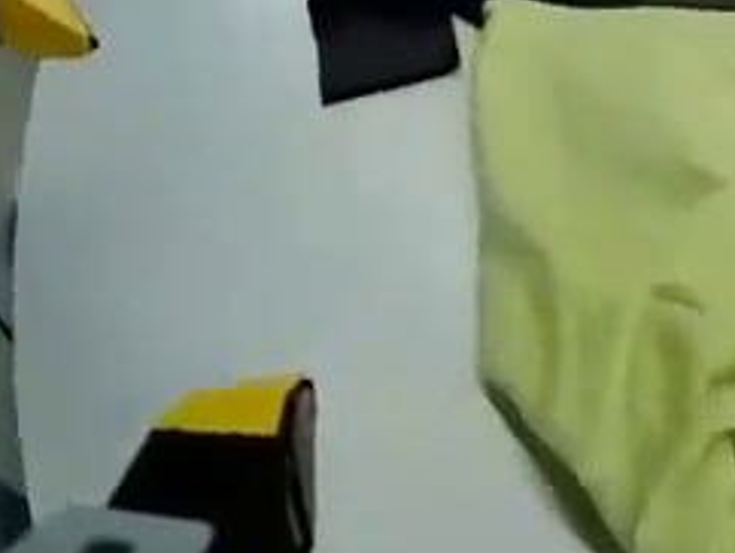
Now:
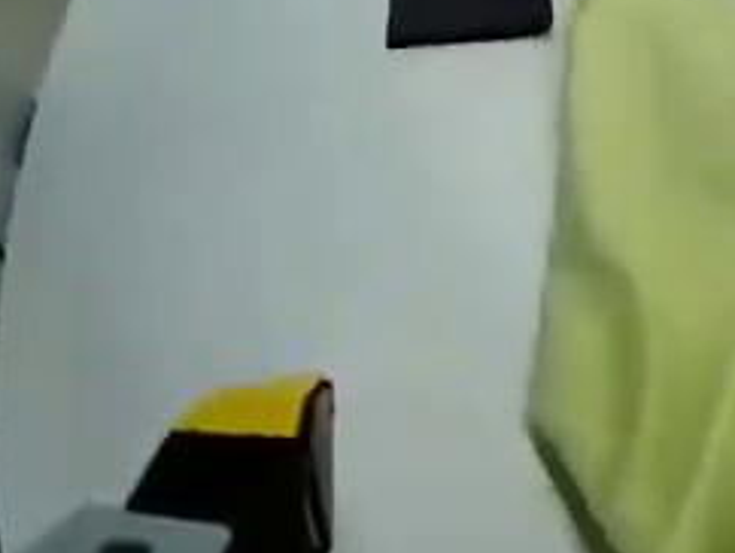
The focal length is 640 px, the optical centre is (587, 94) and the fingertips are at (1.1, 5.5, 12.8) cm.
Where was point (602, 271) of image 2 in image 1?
[520, 251]
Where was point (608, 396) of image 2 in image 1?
[535, 340]
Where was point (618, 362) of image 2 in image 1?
[539, 314]
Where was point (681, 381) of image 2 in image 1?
[592, 317]
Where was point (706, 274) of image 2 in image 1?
[608, 239]
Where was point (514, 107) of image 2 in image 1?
[435, 136]
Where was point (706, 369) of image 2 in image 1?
[612, 305]
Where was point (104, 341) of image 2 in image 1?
[108, 384]
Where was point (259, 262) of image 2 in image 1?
[234, 297]
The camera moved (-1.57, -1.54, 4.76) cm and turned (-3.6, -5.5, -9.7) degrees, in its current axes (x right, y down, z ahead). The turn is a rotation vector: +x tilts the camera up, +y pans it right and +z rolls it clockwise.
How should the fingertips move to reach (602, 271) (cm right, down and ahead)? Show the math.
In image 1: (520, 251)
Lens distortion: small
Without the rotation = (520, 251) rotated by (3.6, 5.5, 9.7) degrees = (560, 200)
Disparity in y = 200 - 271 = -71 px
Pixels from centre = 200 - 94 = 106 px
Depth = (focal length * move down - pixels from centre * move ahead) / disparity = (640 * (-1.54) - 106 * 4.76) / (-71) = (-985.6 - 504.56) / (-71) = -1490.16 / (-71) = 21.0 cm
Right of the camera: about 0.5 cm
Down from the camera: about 6.0 cm
From the fingertips = (right, down, depth) - fingertips = (0.5, 6.0, 21.0) - (1.1, 5.5, 12.8) = (-0.6, 0.5, 8.2) cm
Would the fingertips close on that exact spot? no
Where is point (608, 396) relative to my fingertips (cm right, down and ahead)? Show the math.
In image 1: (535, 340)
Lens distortion: too large to triangulate
Estimated depth: about 16.1 cm
Right of the camera: about 0.6 cm
Down from the camera: about 8.2 cm
From the fingertips = (right, down, depth) - fingertips = (0.6, 8.2, 16.1) - (1.1, 5.5, 12.8) = (-0.5, 2.7, 3.3) cm
Would the fingertips close on that exact spot? no
